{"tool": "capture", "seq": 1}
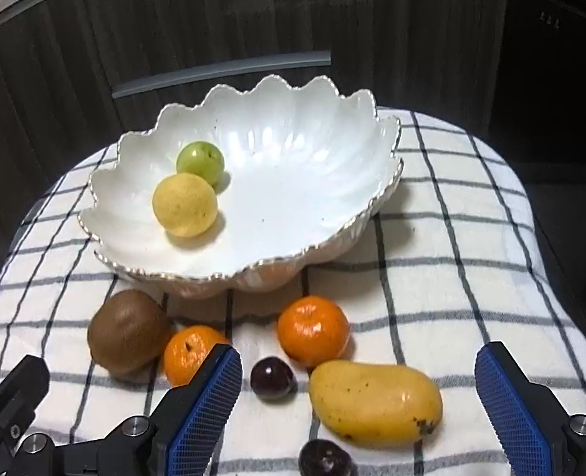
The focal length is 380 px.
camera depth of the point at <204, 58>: 85 centimeters
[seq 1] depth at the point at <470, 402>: 20 centimeters
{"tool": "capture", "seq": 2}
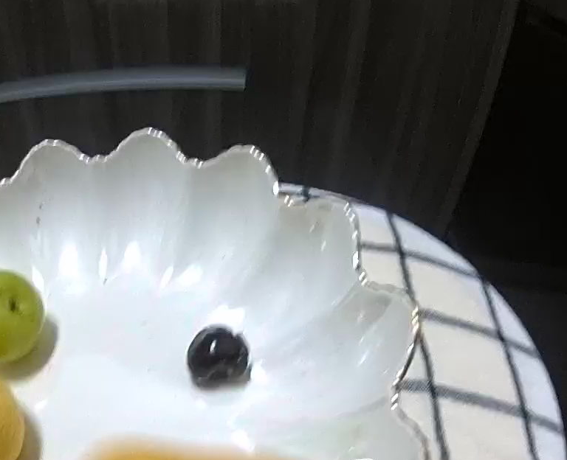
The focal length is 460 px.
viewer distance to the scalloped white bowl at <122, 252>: 26 centimeters
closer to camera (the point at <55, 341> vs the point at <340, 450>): the point at <340, 450>
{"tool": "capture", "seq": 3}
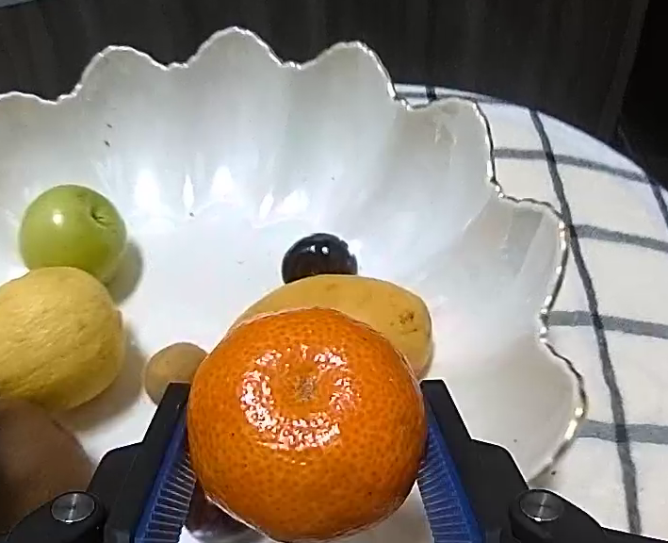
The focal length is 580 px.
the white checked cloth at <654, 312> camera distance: 24 centimeters
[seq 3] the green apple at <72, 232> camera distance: 22 centimeters
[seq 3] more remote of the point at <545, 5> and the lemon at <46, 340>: the point at <545, 5>
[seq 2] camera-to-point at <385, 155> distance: 81 centimeters
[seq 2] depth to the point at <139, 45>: 66 centimeters
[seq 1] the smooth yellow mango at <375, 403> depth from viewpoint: 18 centimeters
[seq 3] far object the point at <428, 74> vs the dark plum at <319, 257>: the point at <428, 74>
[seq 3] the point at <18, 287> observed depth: 18 centimeters
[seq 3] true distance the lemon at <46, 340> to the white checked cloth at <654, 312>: 25 centimeters
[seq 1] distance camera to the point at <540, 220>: 66 centimeters
